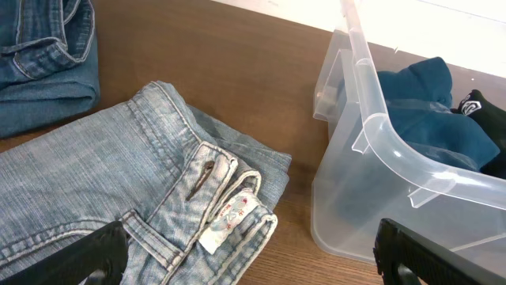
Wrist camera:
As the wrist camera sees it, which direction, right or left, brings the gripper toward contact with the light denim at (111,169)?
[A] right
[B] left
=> [B]
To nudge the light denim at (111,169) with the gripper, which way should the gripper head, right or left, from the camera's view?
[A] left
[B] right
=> [A]
